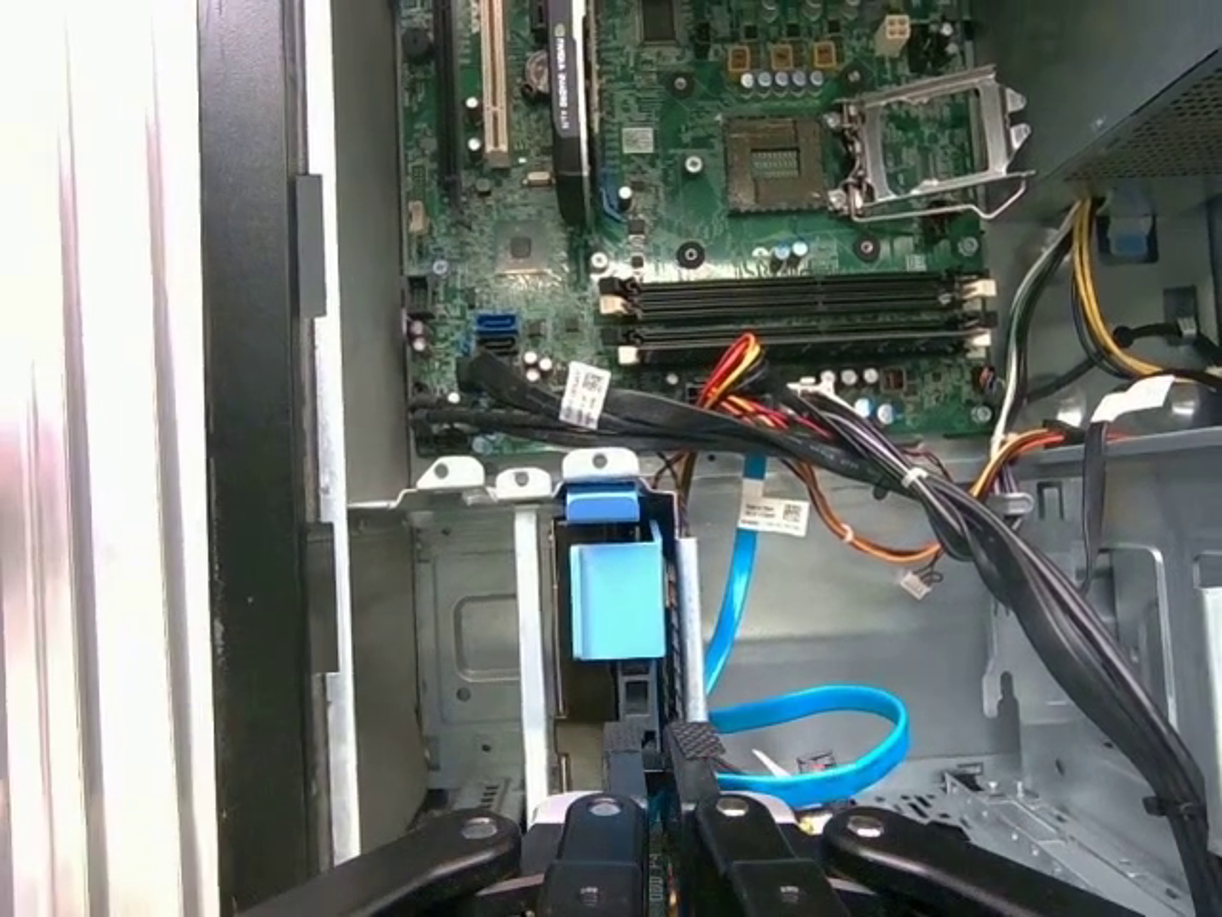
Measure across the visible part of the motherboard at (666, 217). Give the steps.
Physical size ≈ 24.2 cm
Endpoints: (405, 217), (980, 217)
Size in the image = 980 − 405 = 575 px
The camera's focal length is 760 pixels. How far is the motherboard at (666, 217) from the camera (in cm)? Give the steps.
Distance = focal length × physical size / size in the image = 760 × 24.2 / 575 = 32.0 cm
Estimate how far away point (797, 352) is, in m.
0.303
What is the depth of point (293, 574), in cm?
15.6
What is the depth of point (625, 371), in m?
0.317
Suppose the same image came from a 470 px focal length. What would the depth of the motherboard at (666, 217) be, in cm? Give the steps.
Distance = focal length × physical size / size in the image = 470 × 24.2 / 575 = 19.8 cm
